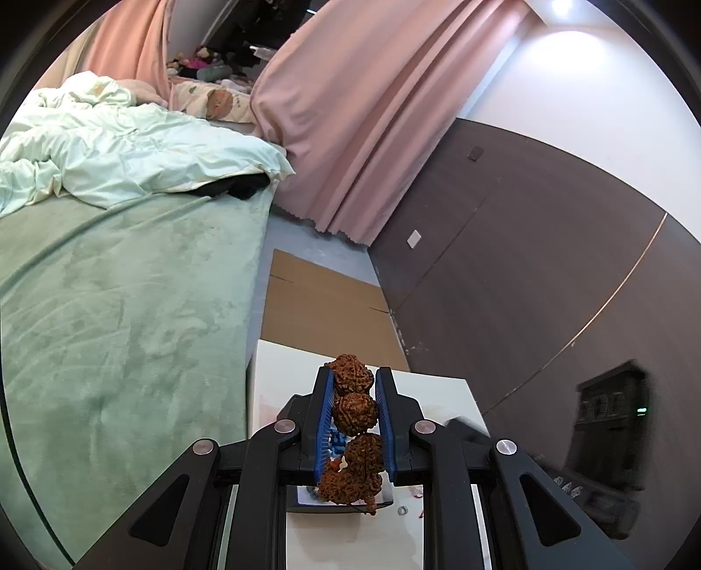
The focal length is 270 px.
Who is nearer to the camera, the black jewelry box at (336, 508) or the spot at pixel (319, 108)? black jewelry box at (336, 508)
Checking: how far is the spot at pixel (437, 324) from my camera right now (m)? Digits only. 1.149
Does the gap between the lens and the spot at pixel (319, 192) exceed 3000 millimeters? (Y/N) N
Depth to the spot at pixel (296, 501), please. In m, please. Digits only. 0.178
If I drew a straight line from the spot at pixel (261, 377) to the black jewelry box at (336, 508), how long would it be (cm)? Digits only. 18.2
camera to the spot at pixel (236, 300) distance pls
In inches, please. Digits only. 15.5
